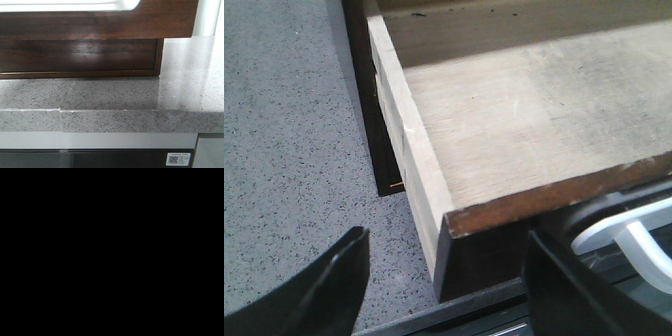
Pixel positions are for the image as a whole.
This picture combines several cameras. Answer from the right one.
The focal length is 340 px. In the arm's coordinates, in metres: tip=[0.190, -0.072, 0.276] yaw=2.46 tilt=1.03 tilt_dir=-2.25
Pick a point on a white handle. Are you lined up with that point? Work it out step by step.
White handle: at (637, 238)
Going straight down, the gripper lands at: (447, 252)
Offset right in the picture ≈ 0.074 m
Offset up in the picture ≈ 0.012 m
Picture right, in the arm's axes = (cos(yaw), sin(yaw)) = (cos(2.46), sin(2.46)) = (-0.777, 0.630)
Picture up, in the arm's axes = (-sin(yaw), cos(yaw)) = (-0.630, -0.777)
Move = offset right · picture right + offset up · picture up = 0.074 · (-0.777, 0.630) + 0.012 · (-0.630, -0.777) = (-0.065, 0.037) m
New position = tip + move = (0.190, -0.072) + (-0.065, 0.037) = (0.125, -0.035) m
Length of the move = √((-0.065)² + 0.037²) = 0.075 m
Lined up (within 0.02 m)? 0.075 ≥ 0.02, so no
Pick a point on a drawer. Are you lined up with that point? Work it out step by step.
Drawer: at (518, 126)
Going straight down, the gripper lands at: (447, 252)
Offset right in the picture ≈ 0.049 m
Offset up in the picture ≈ 0.117 m
Picture right, in the arm's axes = (cos(yaw), sin(yaw)) = (cos(2.46), sin(2.46)) = (-0.777, 0.630)
Picture up, in the arm's axes = (-sin(yaw), cos(yaw)) = (-0.630, -0.777)
Move = offset right · picture right + offset up · picture up = 0.049 · (-0.777, 0.630) + 0.117 · (-0.630, -0.777) = (-0.112, -0.060) m
New position = tip + move = (0.190, -0.072) + (-0.112, -0.060) = (0.078, -0.132) m
Length of the move = √((-0.112)² + (-0.060)²) = 0.127 m
Lined up (within 0.02 m)? 0.127 ≥ 0.02, so no
